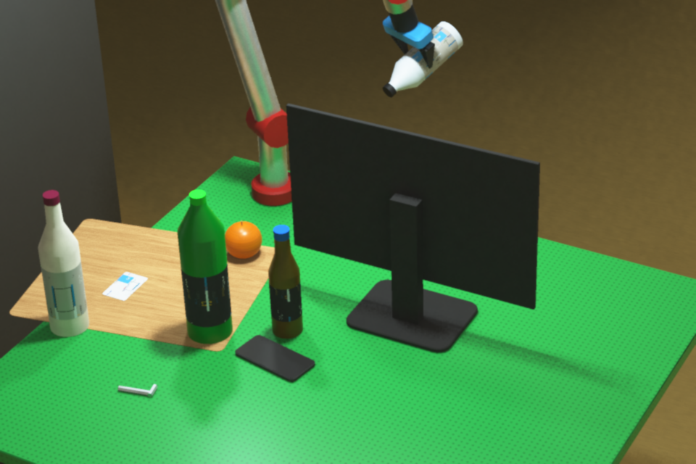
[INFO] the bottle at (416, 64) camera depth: 385 centimetres
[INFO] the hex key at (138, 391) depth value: 329 centimetres
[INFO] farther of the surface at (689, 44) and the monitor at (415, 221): the surface at (689, 44)
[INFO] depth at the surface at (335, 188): 339 centimetres
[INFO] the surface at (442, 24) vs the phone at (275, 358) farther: the surface at (442, 24)
